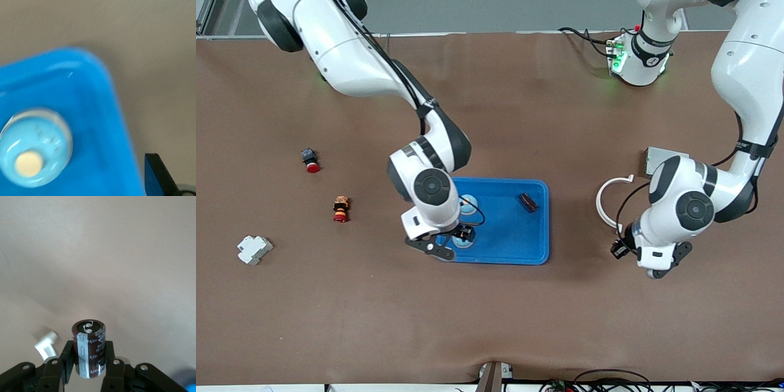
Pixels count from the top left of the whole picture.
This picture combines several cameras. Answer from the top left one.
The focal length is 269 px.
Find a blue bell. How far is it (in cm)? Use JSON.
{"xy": [33, 149], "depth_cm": 20.7}
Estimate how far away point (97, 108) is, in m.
0.226
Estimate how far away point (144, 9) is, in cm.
23.9
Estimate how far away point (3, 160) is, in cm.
21.1
